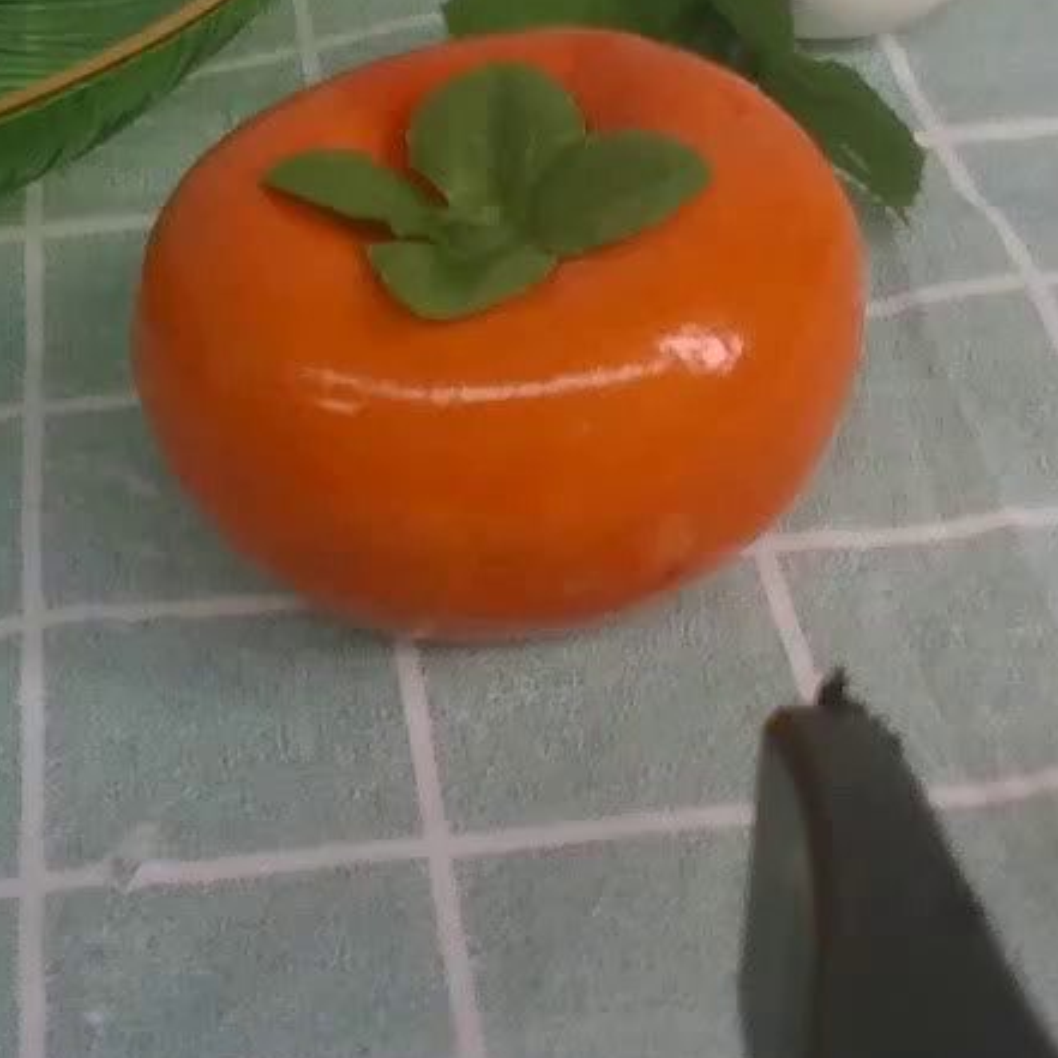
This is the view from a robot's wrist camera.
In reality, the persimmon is 8.5 cm wide.
